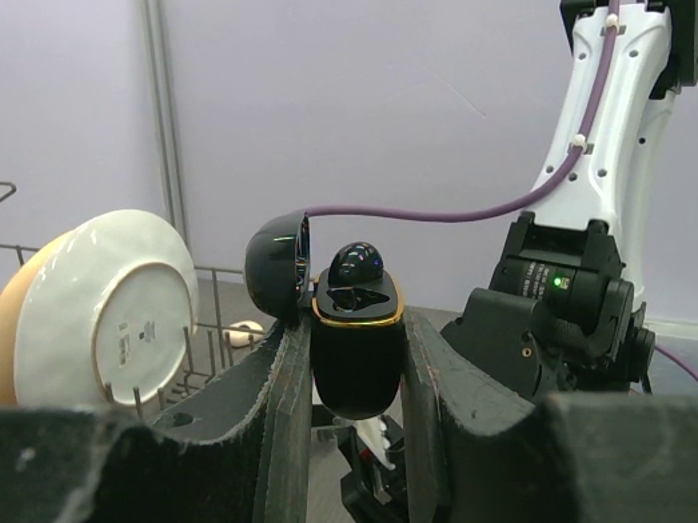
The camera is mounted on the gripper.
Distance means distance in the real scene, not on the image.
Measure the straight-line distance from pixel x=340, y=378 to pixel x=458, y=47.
28.9 inches.
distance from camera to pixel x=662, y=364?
26.0 inches.
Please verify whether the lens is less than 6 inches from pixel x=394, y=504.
No.
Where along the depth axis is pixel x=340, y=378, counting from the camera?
5.3 inches.
